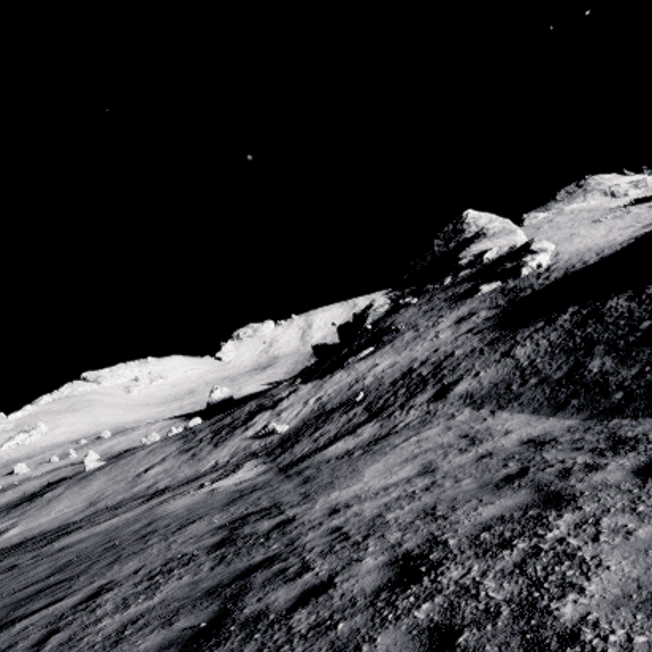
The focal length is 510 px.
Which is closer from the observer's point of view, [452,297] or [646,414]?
[646,414]

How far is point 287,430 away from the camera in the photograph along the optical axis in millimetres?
26248

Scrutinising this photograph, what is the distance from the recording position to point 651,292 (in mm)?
18726

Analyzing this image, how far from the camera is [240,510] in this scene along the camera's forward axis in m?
11.7

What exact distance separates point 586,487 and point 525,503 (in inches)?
28.0

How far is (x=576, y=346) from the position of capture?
1695 centimetres

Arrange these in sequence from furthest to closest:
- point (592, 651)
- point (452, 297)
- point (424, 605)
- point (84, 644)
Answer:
1. point (452, 297)
2. point (84, 644)
3. point (424, 605)
4. point (592, 651)

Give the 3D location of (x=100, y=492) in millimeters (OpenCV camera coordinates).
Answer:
(-12972, 9669, 28505)

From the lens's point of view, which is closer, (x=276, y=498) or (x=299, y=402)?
(x=276, y=498)

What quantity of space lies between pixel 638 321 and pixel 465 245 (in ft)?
171

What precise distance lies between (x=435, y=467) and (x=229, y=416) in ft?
88.3

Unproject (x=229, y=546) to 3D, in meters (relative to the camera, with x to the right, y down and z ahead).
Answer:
(-1.67, 3.82, 8.58)

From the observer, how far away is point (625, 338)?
15.3 metres

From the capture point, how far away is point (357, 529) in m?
7.12

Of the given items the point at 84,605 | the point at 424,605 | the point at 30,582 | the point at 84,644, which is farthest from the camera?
the point at 30,582

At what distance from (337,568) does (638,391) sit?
8.63 m

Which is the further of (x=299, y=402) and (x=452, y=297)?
(x=452, y=297)

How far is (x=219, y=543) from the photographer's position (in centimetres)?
899

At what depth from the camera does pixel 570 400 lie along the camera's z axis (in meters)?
12.4

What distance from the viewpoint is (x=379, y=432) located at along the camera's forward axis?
1679 centimetres

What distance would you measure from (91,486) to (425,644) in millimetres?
32623

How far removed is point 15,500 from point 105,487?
815 inches

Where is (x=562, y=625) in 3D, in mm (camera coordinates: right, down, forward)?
(1479, 1893, 3177)
